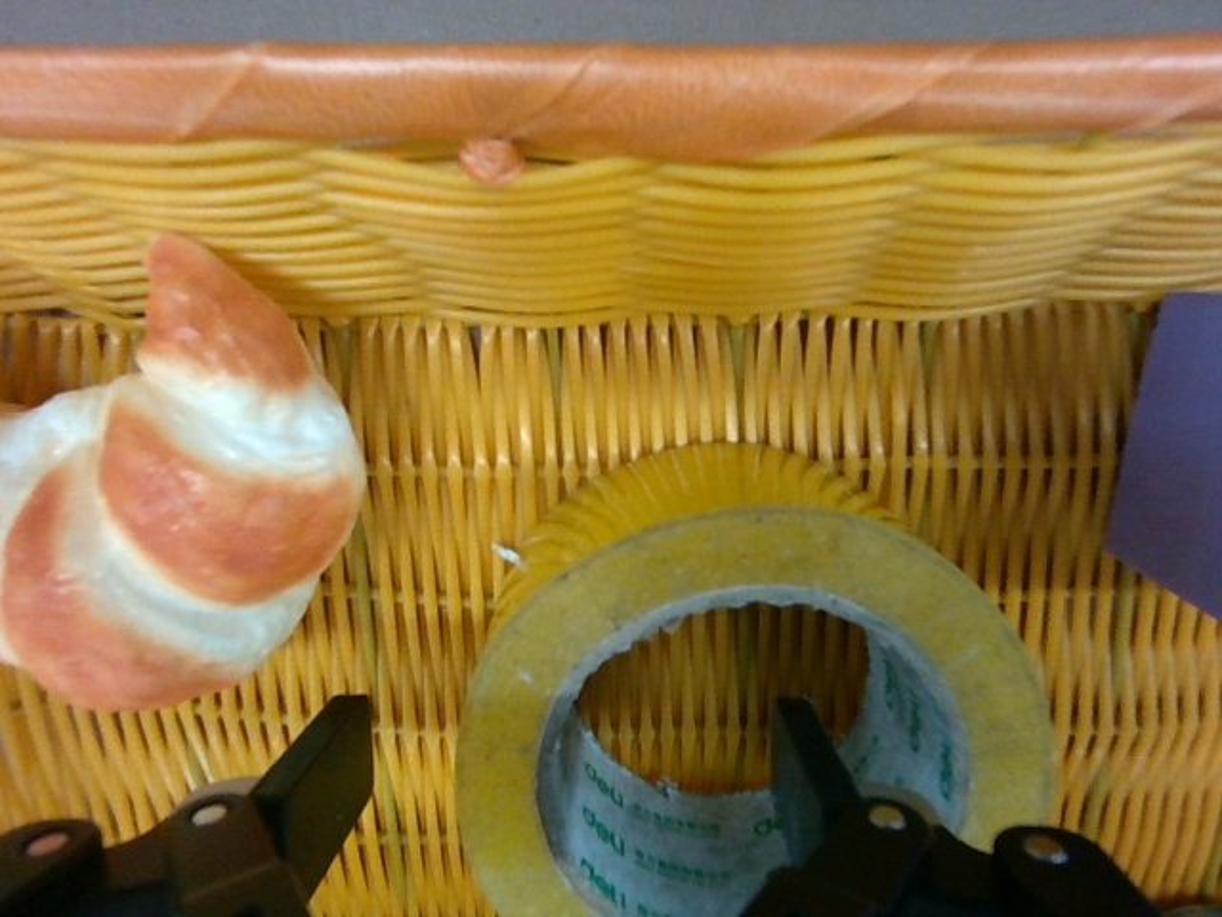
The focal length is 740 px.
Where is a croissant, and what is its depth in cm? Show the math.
Position in the image: (182, 497)
Edges: (23, 669), (303, 343)
Size in the image = √((303 − 23)² + (669 − 343)²) = 430 px
True size ≈ 7.5 cm
Distance from the camera = focal length × true size / size in the image = 740 × 7.5 / 430 = 12.9 cm
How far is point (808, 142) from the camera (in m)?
0.104
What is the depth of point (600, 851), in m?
0.157
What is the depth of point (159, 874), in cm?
10.0
